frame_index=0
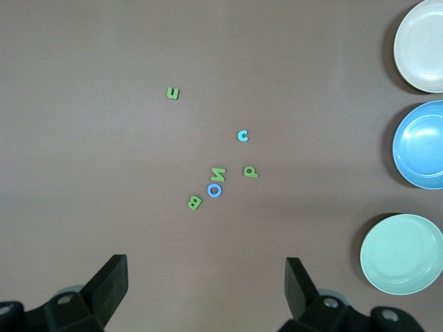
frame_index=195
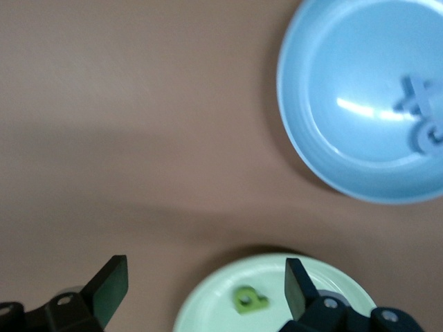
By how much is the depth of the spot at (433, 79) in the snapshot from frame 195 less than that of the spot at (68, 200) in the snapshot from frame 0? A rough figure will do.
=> 42 cm
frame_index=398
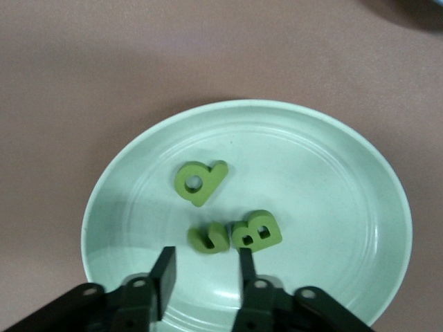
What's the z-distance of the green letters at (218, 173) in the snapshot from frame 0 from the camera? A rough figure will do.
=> 63 cm
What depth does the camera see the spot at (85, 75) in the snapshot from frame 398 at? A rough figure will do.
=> 15 cm
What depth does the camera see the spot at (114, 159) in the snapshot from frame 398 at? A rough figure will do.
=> 14 cm
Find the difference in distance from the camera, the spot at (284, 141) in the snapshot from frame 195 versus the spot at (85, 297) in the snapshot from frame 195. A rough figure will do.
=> 13 cm
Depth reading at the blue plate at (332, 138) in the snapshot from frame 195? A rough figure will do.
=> 24 cm
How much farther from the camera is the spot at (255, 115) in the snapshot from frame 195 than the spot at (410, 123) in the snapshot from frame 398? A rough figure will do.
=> 8 cm
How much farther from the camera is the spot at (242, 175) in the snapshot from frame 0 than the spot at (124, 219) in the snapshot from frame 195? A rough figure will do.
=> 37 cm
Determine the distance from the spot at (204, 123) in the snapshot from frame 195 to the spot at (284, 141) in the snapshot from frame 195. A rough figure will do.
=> 8 cm
